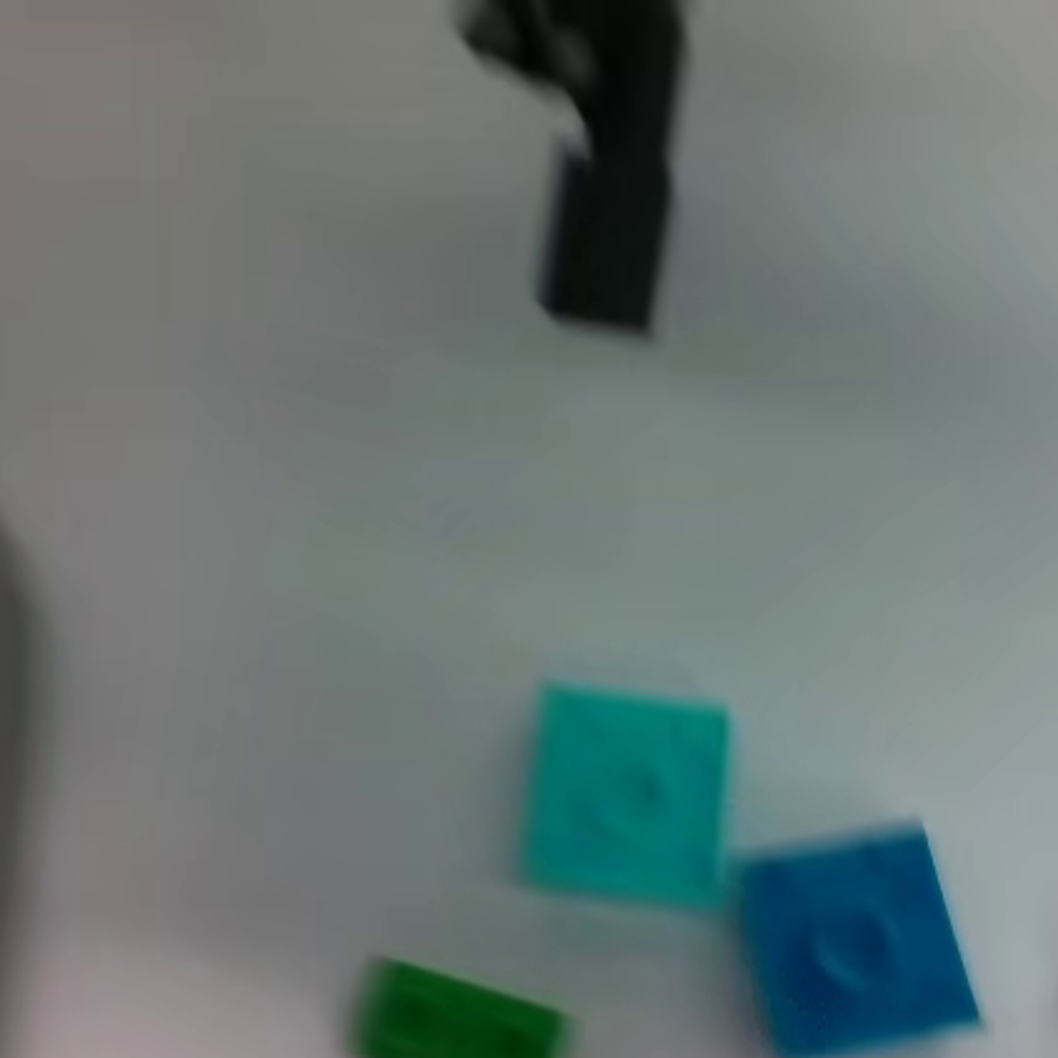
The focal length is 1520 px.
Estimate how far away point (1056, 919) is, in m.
0.246
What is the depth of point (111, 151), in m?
0.289
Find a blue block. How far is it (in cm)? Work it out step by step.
Location: (854, 956)
Edges: (829, 846), (878, 1045)
Apparent size = sqrt((878 - 829)^2 + (1045 - 846)^2) = 205 px
Physical size: about 3.0 cm
Depth = focal length * physical size / apparent size = 1520 * 3.0 / 205 = 22.2 cm
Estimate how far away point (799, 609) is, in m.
0.262
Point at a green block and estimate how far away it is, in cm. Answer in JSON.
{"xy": [431, 1026], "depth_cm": 23.2}
